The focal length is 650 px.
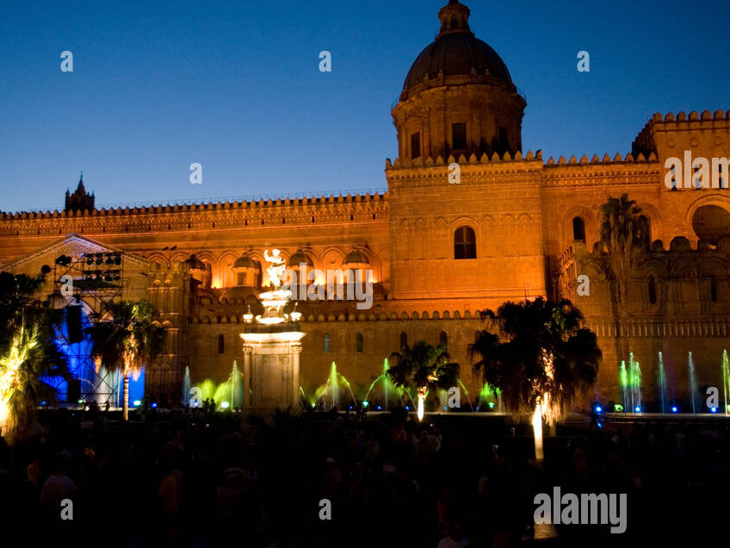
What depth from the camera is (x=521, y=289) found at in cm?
4181

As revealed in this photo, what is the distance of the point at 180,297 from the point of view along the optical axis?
39370mm

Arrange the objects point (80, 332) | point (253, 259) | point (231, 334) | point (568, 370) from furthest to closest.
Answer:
point (253, 259) → point (231, 334) → point (80, 332) → point (568, 370)

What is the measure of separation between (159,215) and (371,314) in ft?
74.2

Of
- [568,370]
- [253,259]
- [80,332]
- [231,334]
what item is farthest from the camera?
[253,259]

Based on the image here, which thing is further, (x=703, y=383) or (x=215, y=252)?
(x=215, y=252)

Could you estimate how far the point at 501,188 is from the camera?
143 feet

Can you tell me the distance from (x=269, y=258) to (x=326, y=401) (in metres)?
14.9

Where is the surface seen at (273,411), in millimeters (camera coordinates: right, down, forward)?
(-3293, 4926, 22848)

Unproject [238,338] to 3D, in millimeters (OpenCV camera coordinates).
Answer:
(-7531, 3791, 37903)

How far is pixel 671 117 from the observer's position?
44.6 m

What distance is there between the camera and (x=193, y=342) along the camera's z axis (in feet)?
127

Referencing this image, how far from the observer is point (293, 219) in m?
49.6

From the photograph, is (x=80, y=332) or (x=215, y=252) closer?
(x=80, y=332)

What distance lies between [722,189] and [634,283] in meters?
13.5

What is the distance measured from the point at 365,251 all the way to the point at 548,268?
1299 centimetres

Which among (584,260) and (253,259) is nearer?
(584,260)

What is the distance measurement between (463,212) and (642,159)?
473 inches

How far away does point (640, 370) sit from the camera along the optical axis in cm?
3336

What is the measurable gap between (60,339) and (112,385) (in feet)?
13.9

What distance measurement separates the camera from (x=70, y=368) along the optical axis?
131 feet

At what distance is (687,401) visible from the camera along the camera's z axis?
32.6 m

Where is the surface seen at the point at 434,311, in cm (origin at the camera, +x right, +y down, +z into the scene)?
(394, 216, 3731)
